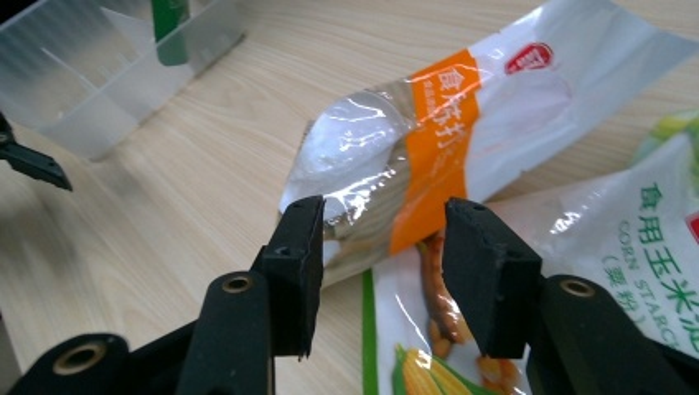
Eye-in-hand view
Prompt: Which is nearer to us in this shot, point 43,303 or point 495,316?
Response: point 495,316

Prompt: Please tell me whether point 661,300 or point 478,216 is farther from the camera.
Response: point 661,300

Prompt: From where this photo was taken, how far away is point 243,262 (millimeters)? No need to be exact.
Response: 231 millimetres

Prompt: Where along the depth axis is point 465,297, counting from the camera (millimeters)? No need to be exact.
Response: 86 millimetres

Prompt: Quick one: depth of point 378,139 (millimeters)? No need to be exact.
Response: 190 millimetres

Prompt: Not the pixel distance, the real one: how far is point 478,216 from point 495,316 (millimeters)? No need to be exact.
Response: 25 millimetres

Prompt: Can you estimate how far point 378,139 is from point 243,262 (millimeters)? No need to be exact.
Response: 119 millimetres

